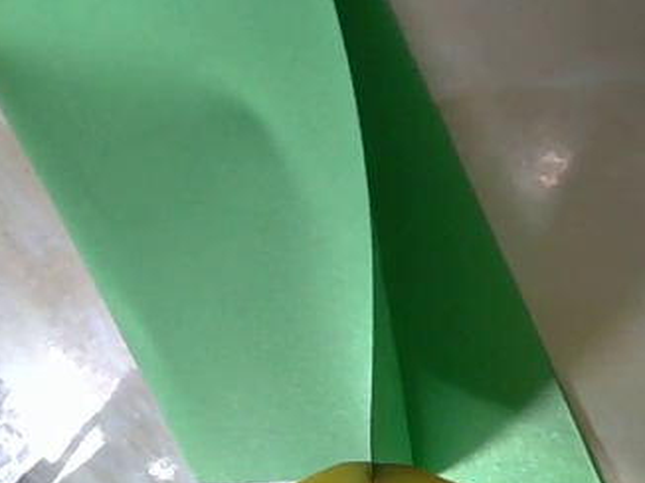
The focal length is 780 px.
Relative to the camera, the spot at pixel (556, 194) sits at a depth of 3in.
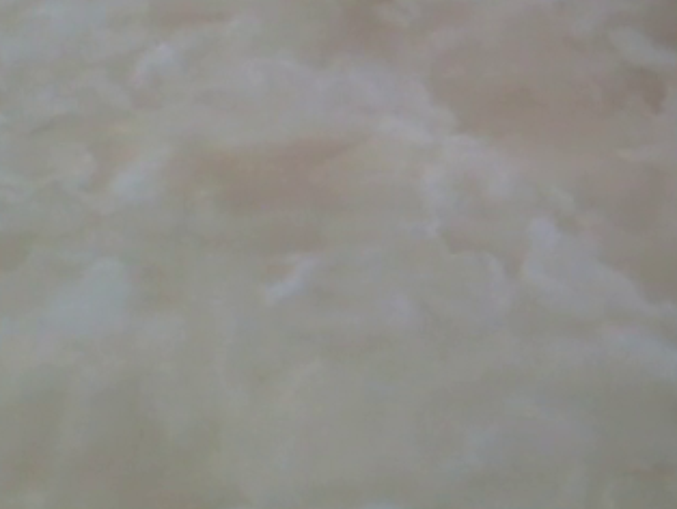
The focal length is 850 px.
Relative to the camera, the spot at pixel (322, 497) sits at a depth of 7in.
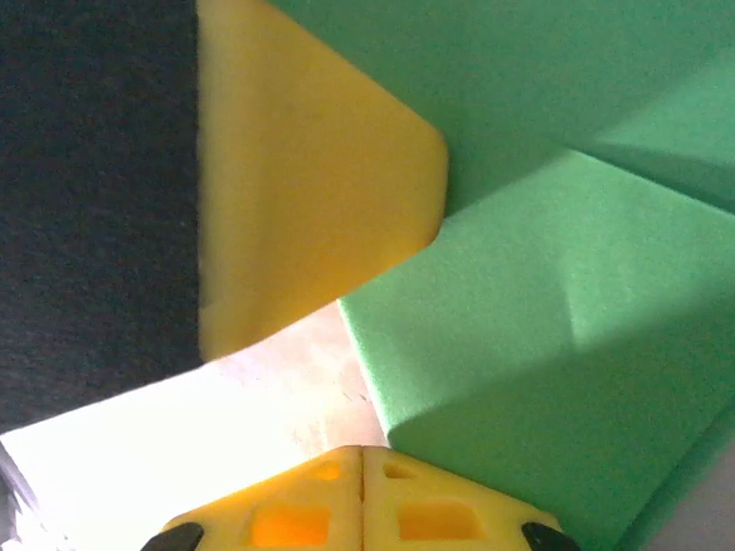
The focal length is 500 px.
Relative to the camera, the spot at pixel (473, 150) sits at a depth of 3in.
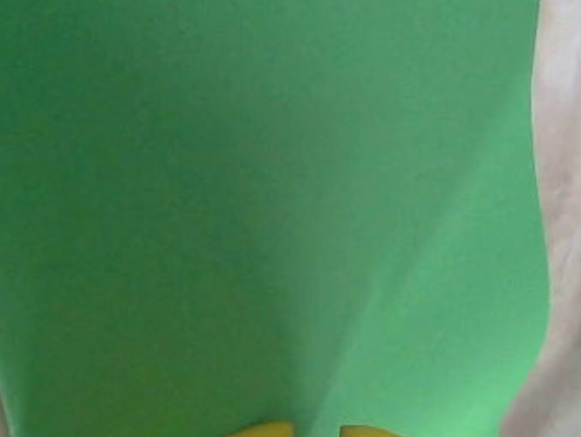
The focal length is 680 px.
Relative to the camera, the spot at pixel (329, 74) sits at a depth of 3in.
